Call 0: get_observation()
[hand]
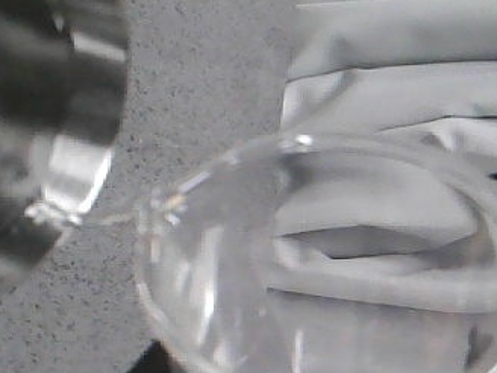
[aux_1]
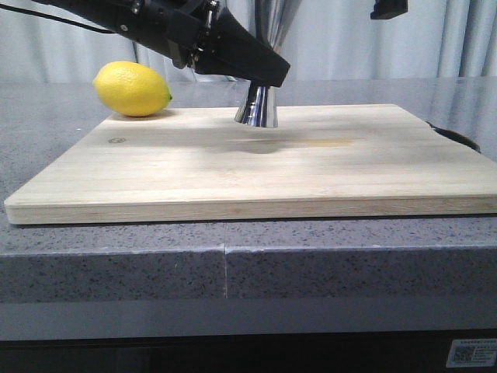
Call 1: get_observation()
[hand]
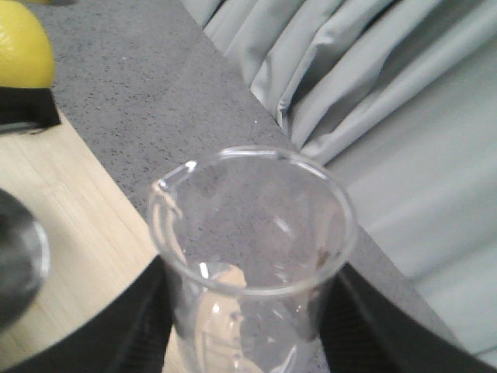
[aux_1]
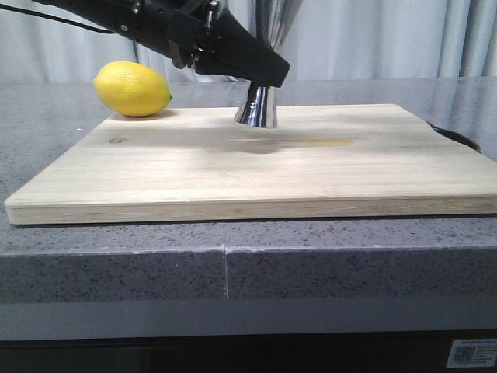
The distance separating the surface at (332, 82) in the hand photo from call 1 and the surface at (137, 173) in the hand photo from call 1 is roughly 28.8cm.
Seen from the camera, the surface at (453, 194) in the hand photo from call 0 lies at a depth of 13.2cm.
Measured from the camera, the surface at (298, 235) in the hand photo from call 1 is 11.6cm away.
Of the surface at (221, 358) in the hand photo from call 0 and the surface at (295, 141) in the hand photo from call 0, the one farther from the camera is the surface at (295, 141) in the hand photo from call 0.
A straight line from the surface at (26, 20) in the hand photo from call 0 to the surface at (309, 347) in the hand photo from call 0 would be 6.1cm long.
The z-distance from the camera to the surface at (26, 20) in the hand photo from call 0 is 10.3cm.
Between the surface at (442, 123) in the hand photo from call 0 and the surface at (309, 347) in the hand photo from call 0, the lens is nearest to the surface at (309, 347) in the hand photo from call 0.
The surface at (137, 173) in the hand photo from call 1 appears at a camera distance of 35.0cm.
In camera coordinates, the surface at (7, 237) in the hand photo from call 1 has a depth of 23.5cm.
